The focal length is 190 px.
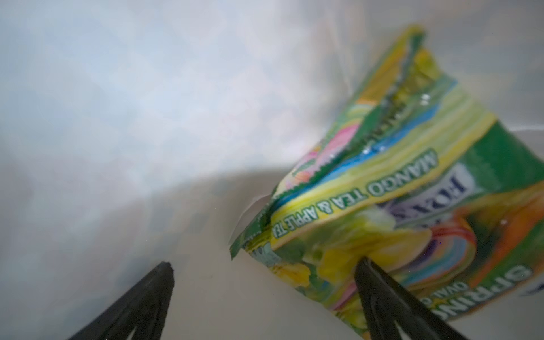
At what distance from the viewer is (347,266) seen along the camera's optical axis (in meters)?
0.094

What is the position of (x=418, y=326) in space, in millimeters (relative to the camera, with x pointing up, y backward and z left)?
(-48, -60, -48)

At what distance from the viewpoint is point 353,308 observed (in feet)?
0.332

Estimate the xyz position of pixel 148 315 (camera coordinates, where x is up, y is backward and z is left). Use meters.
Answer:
(-0.055, -0.074, 0.045)

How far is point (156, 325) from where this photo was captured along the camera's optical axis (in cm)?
7.9

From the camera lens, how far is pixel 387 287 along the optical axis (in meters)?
0.076

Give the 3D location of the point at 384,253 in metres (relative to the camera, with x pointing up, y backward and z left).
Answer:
(-0.038, -0.087, -0.054)

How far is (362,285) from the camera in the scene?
9.3cm

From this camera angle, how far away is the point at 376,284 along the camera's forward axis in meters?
0.082

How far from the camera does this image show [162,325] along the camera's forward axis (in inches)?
3.25

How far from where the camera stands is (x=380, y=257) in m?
0.088

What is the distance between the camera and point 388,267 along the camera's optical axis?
3.54 inches
